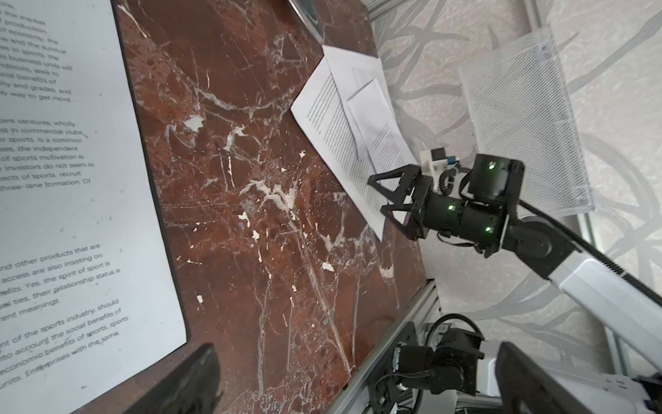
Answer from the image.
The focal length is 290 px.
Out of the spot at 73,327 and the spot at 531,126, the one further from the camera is the spot at 531,126.
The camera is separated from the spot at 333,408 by 15 inches.
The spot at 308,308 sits 15 inches from the camera.
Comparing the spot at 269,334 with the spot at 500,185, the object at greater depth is the spot at 500,185.
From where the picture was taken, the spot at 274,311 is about 13 inches away.
